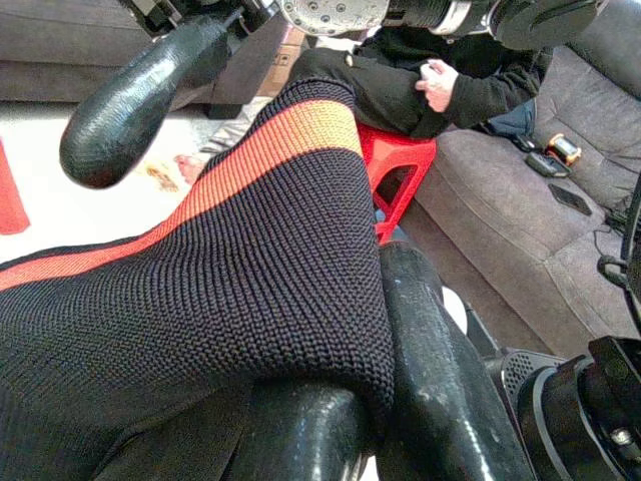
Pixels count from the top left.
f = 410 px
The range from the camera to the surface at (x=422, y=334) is 6.3 cm.
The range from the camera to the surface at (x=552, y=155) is 136.0 cm.
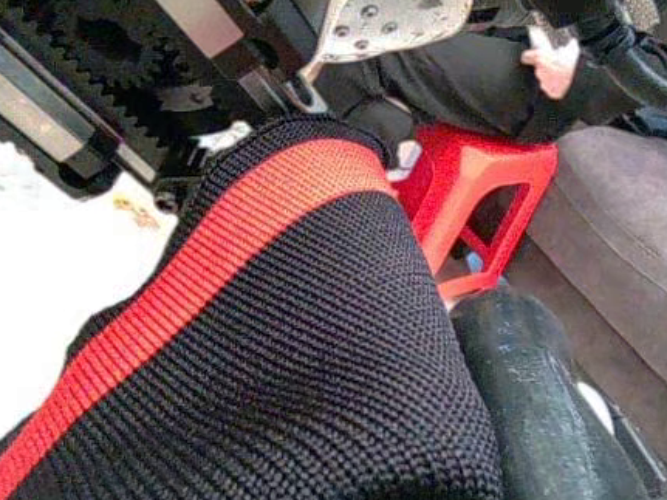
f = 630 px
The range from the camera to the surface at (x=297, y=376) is 6.5 cm.
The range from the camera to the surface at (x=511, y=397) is 6.6 cm.
